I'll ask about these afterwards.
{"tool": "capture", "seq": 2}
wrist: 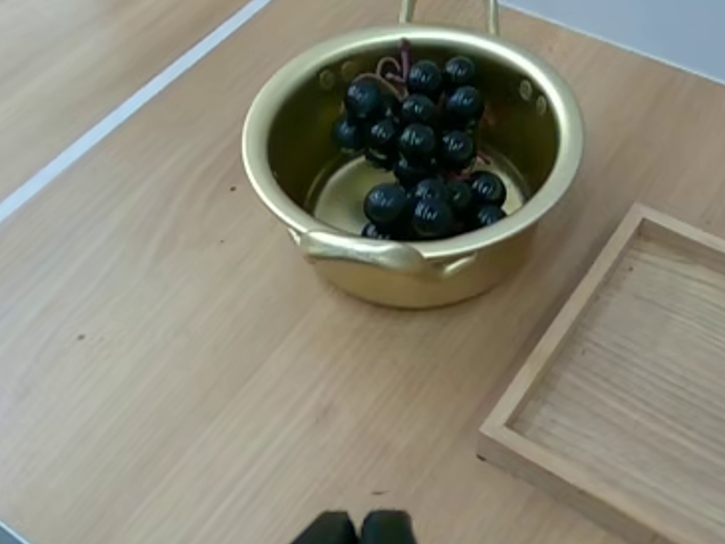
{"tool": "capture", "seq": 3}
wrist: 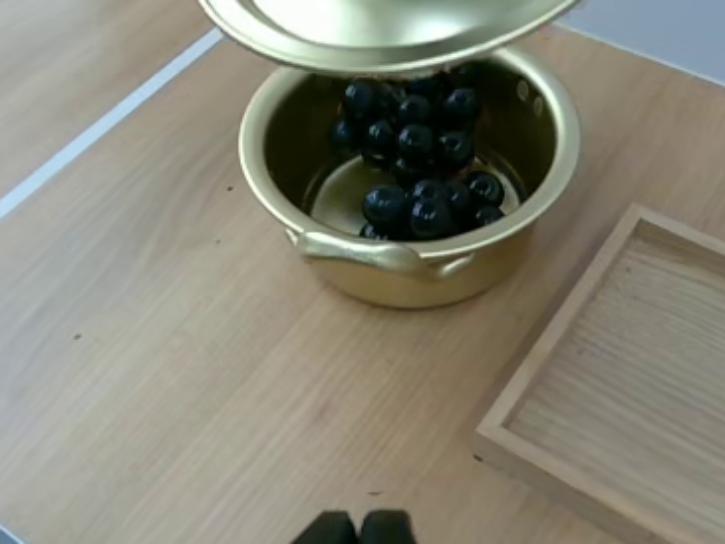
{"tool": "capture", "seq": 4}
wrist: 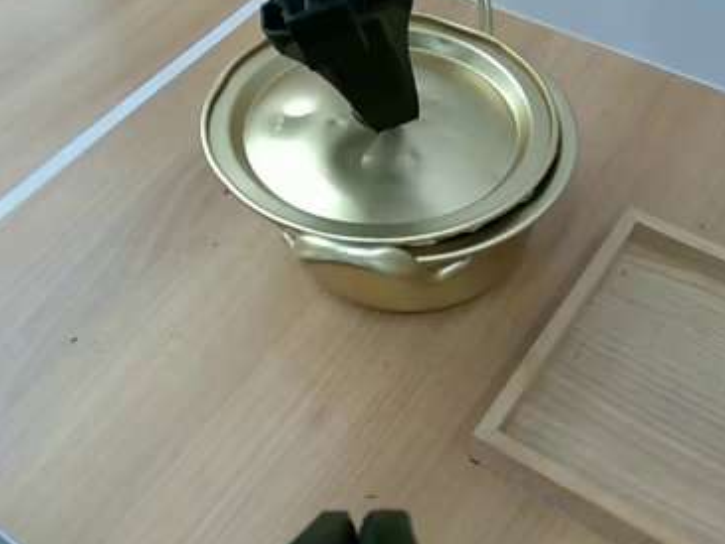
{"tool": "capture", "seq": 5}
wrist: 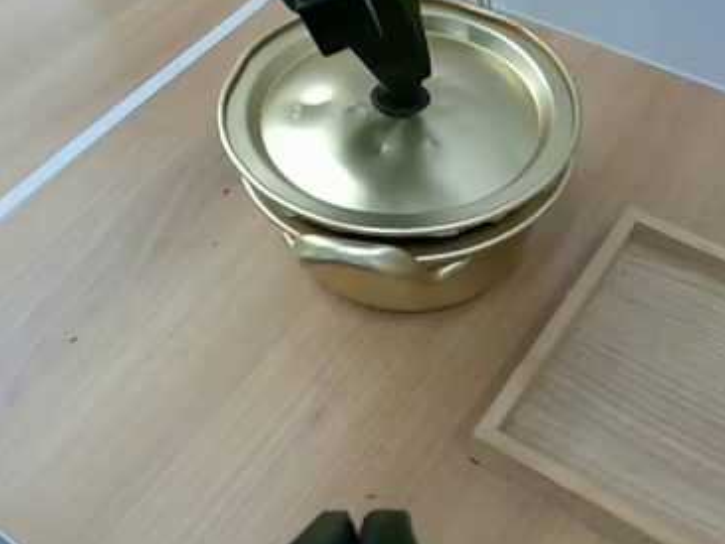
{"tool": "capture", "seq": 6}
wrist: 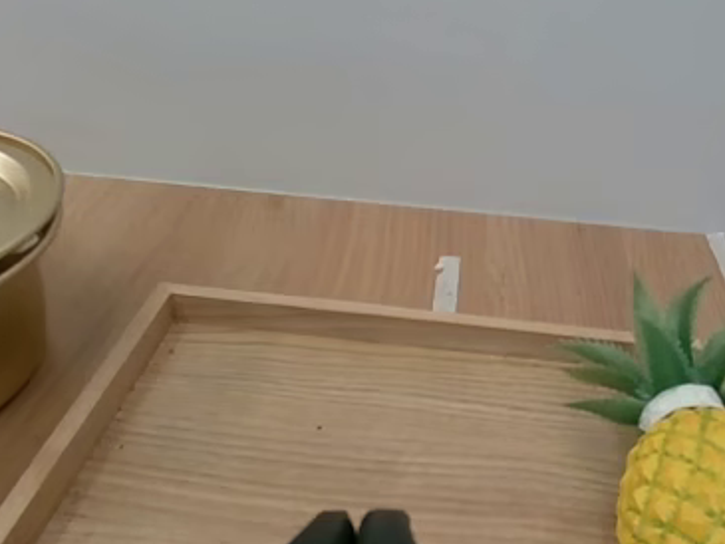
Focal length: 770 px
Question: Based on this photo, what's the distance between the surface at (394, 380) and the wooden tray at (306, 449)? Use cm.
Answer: approximately 5.4 cm

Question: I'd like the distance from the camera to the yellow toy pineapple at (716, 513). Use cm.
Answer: approximately 19.6 cm

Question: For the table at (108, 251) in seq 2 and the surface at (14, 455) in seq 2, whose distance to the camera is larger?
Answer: the table at (108, 251) in seq 2

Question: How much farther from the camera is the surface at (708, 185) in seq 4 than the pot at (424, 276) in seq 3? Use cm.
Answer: 9.5 cm

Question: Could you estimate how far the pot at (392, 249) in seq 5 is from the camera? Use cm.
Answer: approximately 32.5 cm

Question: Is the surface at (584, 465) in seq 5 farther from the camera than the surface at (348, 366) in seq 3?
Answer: no

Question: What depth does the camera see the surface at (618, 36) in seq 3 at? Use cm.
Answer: approximately 51.5 cm

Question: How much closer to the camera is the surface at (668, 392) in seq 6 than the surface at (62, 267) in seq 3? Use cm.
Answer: 19.4 cm

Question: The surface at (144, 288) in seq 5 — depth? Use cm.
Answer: approximately 42.8 cm

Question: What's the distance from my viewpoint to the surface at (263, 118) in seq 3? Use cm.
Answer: approximately 39.6 cm

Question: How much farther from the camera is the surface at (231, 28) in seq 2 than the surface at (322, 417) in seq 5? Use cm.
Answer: 19.7 cm

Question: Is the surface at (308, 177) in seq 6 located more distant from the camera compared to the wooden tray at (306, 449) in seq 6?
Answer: yes

